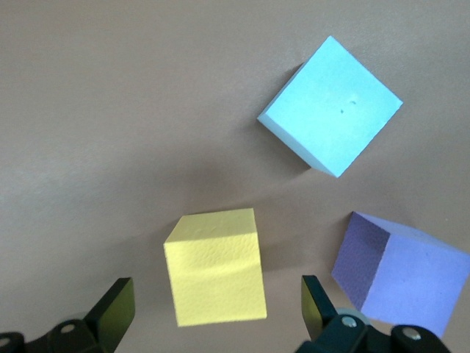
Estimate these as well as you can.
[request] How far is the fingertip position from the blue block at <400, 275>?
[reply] About 121 mm
